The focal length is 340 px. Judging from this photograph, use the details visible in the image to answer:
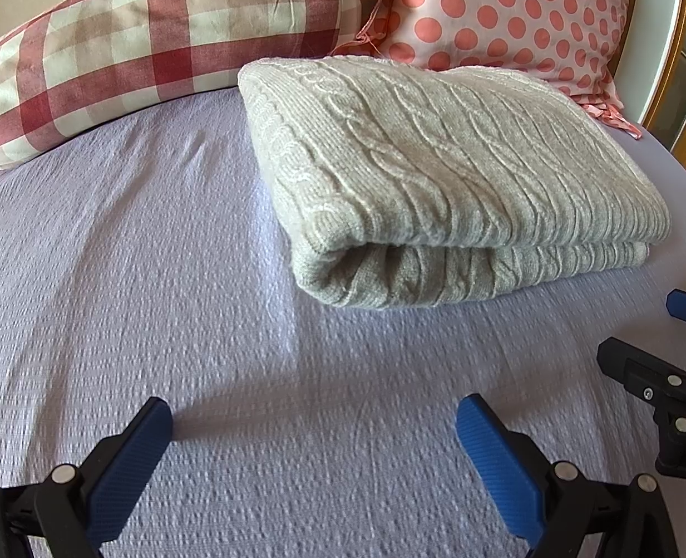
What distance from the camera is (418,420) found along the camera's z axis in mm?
111

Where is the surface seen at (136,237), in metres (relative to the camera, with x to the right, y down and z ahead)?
(-0.107, -0.024, 0.154)

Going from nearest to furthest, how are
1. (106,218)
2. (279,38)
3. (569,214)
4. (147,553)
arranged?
(147,553), (569,214), (106,218), (279,38)

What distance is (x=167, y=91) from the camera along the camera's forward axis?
0.239 meters

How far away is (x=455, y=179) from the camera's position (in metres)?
0.114

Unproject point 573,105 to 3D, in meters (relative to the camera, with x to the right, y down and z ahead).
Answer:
(0.165, -0.126, 0.178)

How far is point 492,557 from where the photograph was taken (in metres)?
0.079

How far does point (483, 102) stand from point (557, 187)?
2.12 inches

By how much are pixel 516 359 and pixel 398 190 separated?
0.085 m

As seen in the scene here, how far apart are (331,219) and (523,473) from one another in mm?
86

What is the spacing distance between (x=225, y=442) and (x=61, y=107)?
29.9cm

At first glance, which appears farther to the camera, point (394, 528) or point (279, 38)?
point (279, 38)

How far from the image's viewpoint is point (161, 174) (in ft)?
0.622

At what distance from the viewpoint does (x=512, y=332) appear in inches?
5.37

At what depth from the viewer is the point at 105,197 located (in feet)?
0.573

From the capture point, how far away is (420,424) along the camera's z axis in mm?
110

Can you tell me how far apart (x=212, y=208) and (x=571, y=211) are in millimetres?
173

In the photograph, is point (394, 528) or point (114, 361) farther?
point (114, 361)

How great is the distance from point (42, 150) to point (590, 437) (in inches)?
17.34

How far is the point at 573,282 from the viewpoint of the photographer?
158 mm

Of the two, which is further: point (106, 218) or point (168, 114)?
point (168, 114)

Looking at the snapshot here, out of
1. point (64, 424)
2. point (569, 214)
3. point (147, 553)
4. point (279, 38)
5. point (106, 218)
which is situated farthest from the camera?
point (279, 38)

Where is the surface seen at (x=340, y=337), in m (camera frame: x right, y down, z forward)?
(-0.001, 0.022, 0.129)
